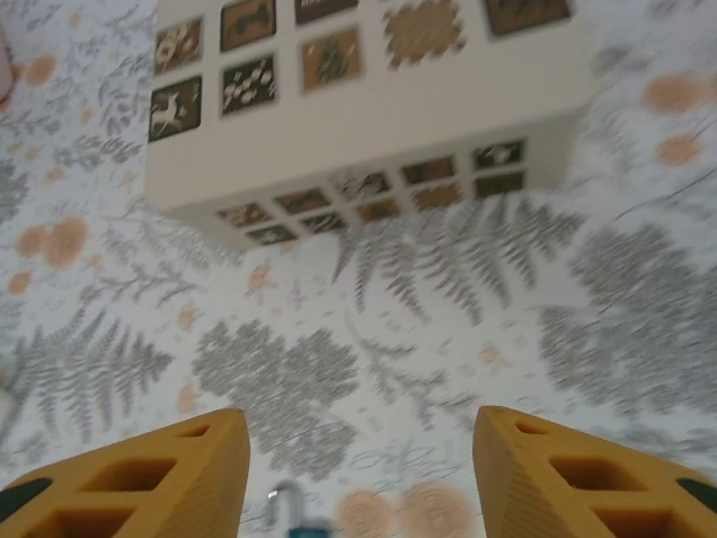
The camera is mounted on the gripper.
**How far is the padlock at pixel <292, 512> from point <503, 232>?**
About 211 mm

**Estimate, in the real 3D scene, the distance from point <390, 429> to point <251, 239>.**
About 154 mm

**Is point <503, 232> more than 400 mm from where the picture was taken?**
No

**Could you check if point <251, 239> is closer to the camera than 100 mm?**
No

**What is the depth value of the padlock at pixel <292, 512>?**
About 262 mm

**What distance is point <116, 80> from the camera at?**
About 427 mm

